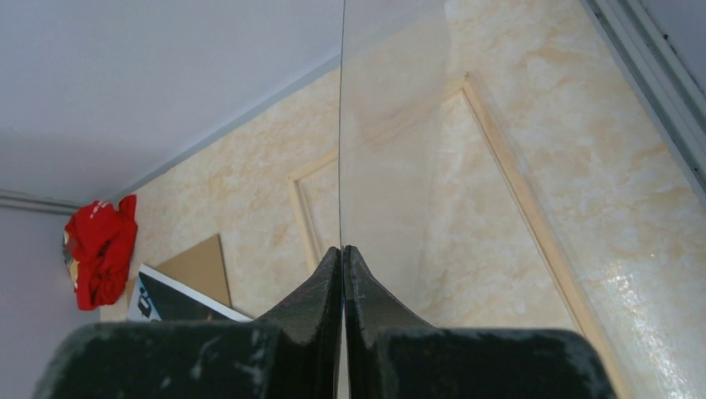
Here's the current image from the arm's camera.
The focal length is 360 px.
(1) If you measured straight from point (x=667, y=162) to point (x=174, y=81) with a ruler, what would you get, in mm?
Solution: about 718 millimeters
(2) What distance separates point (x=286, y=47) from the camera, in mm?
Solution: about 612 millimeters
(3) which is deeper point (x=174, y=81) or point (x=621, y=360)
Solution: point (x=174, y=81)
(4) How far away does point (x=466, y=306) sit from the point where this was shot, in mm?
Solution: about 466 millimeters
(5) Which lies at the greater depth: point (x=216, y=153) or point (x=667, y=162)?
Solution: point (x=216, y=153)
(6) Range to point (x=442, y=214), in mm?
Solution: about 503 millimeters
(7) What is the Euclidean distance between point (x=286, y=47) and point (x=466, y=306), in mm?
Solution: about 499 millimeters
